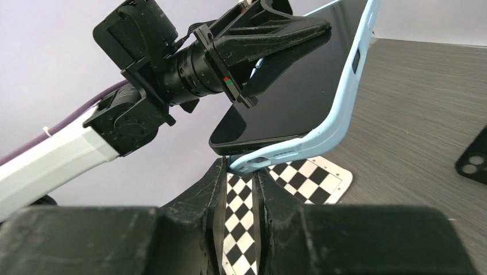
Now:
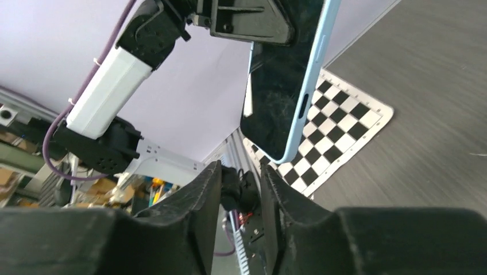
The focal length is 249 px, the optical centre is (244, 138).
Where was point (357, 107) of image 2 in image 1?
[316, 171]
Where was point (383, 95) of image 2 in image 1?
[340, 159]
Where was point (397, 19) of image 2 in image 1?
hidden
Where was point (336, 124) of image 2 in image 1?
[297, 190]
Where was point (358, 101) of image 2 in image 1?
[316, 165]
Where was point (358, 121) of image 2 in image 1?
[319, 186]
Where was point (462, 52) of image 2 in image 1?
[403, 118]
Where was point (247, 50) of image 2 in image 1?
[201, 115]
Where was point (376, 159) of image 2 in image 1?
hidden
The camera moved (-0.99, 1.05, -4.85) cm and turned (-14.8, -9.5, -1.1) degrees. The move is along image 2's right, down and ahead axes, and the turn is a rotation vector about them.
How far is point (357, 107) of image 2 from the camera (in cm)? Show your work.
Match in image 1: (316, 171)
Lens distortion: small
Corrected for the turn = (316, 171) rotated by (14.8, 9.5, 1.1) degrees = (363, 108)
Parallax in x = 363 − 357 = 6 px, too small to triangulate
Depth by eye ≈ 57.6 cm
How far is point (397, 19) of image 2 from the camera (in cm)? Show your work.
Match in image 1: hidden, so can't triangulate
Depth by eye ≈ 61.5 cm
